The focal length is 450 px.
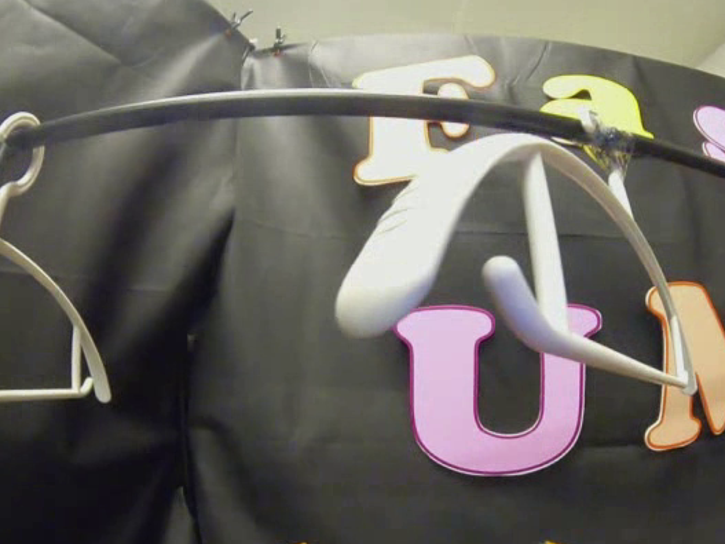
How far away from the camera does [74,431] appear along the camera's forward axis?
15.43 inches

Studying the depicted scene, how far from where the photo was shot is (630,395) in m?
0.525

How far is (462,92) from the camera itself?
75.9 cm

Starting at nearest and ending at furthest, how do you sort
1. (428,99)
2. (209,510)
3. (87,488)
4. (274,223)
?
(428,99) < (87,488) < (209,510) < (274,223)

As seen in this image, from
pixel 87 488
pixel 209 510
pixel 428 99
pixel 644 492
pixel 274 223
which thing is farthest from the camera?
pixel 274 223

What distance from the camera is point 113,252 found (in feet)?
1.650

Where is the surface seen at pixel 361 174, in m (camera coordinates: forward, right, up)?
(0.746, -0.006, 0.193)

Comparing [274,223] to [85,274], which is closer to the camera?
[85,274]

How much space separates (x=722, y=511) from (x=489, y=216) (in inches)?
27.05

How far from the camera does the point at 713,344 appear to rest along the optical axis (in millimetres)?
506

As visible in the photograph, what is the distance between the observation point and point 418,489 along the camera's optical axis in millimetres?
538

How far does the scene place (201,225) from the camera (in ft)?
2.137

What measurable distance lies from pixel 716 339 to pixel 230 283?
2.508ft

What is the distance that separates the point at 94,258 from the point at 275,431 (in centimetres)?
36.8

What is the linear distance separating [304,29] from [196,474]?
48.51 inches

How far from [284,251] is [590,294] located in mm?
478

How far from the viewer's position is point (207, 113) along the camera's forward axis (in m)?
0.215

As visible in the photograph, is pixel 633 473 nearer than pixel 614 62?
Yes

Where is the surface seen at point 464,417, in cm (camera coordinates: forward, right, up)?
(56.5, 14.0, -22.9)

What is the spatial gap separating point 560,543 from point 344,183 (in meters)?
0.745

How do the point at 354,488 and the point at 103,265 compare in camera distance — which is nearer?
the point at 103,265

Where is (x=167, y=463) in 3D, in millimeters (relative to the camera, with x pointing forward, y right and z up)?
(551, -304, -302)

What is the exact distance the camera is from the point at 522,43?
2.747ft
